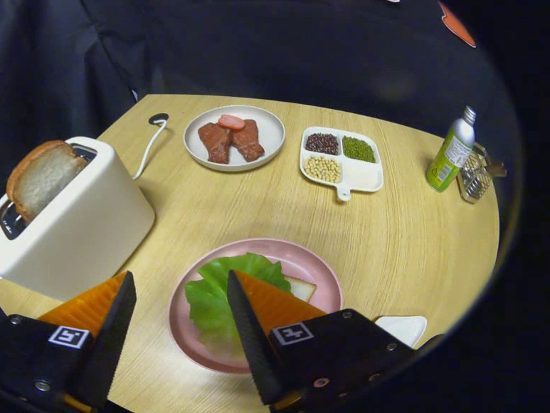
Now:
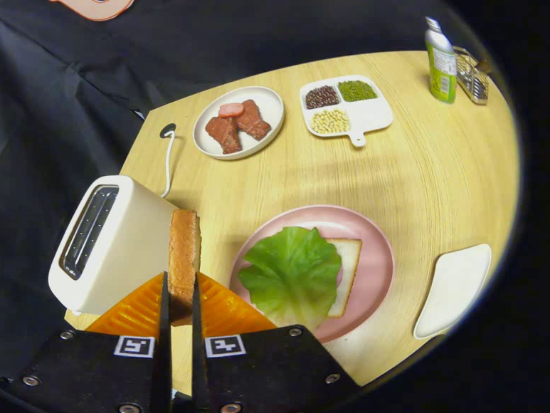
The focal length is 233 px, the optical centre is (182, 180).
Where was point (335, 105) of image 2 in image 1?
[333, 155]
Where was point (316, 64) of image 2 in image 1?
[329, 111]
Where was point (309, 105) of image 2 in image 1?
[308, 146]
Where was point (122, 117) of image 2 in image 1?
[117, 90]
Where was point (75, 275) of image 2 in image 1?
[11, 233]
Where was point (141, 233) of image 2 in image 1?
[100, 213]
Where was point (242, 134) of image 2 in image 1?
[233, 149]
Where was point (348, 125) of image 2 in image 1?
[339, 178]
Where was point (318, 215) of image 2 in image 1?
[282, 251]
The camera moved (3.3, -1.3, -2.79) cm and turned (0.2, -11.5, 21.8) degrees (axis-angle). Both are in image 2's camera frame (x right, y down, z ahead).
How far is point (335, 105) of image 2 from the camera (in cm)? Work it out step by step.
Same point in image 1: (333, 155)
Lens distortion: too large to triangulate
Estimated depth ≈ 32.9 cm
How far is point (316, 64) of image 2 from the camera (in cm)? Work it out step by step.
Same point in image 1: (329, 111)
Lens distortion: too large to triangulate
Estimated depth ≈ 44.5 cm
